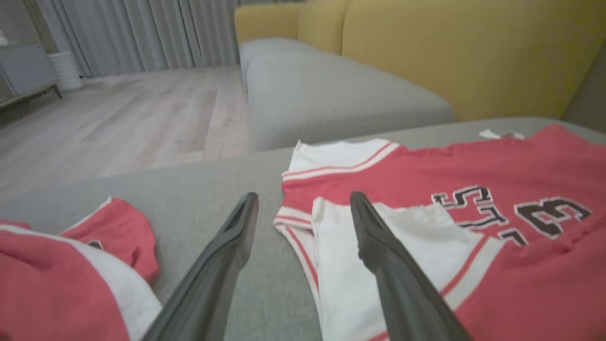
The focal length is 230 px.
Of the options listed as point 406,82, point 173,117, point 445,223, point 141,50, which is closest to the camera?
point 445,223

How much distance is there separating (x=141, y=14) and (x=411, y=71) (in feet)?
10.76

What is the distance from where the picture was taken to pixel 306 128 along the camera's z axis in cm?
55.2

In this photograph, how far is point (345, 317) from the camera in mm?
146

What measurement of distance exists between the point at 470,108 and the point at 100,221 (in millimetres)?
832

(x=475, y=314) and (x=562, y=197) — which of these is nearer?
(x=475, y=314)

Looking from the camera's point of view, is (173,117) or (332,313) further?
(173,117)

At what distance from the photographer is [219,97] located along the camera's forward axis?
1.87 meters

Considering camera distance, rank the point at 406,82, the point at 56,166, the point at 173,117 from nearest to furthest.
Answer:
the point at 406,82 < the point at 56,166 < the point at 173,117

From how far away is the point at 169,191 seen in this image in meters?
0.27

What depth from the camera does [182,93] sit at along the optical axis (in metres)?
2.01

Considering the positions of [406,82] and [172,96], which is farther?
[172,96]

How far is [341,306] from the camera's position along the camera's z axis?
0.15 m

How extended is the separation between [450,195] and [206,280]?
0.24m

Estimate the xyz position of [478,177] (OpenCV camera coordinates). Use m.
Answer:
(0.191, -0.003, 0.247)

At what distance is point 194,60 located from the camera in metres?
3.00

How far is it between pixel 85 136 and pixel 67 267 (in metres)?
1.64

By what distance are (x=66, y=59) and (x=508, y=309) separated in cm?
336.5

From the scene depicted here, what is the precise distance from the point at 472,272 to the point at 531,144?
0.28m

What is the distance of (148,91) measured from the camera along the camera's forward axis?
6.847 ft

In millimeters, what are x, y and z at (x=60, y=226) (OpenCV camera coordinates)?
(-260, 49, 236)

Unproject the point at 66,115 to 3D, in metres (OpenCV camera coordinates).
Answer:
(-1.756, -0.481, 1.626)

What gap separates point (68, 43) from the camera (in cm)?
254.2
